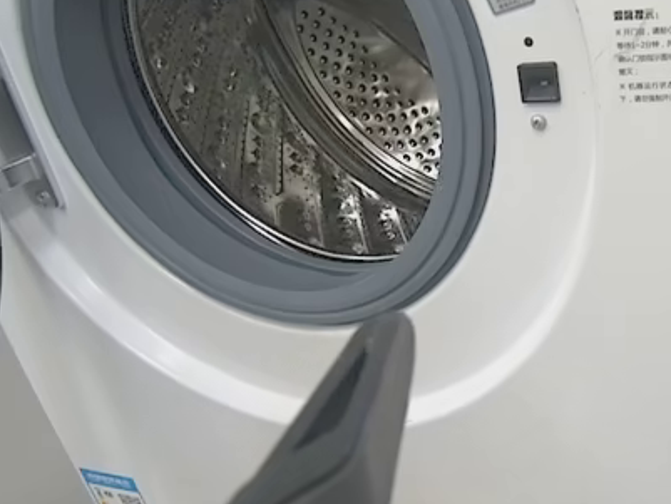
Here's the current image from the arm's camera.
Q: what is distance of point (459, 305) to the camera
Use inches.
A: 19.2 inches
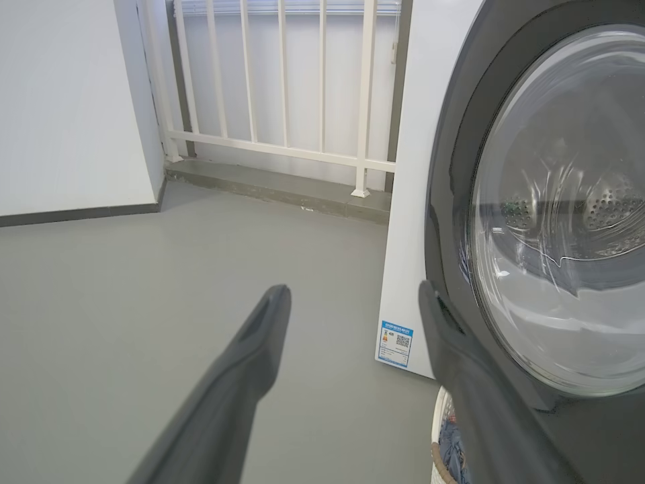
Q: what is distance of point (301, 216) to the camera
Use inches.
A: 53.0 inches
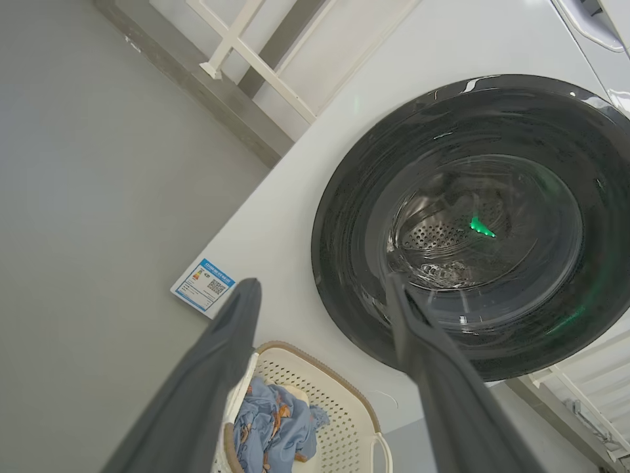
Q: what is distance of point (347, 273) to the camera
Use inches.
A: 18.6 inches
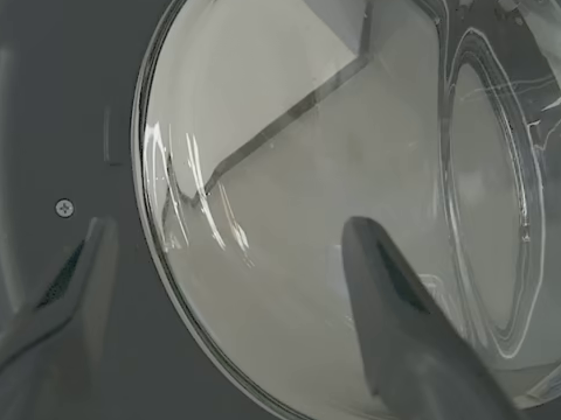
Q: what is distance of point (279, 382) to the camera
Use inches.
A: 10.3 inches
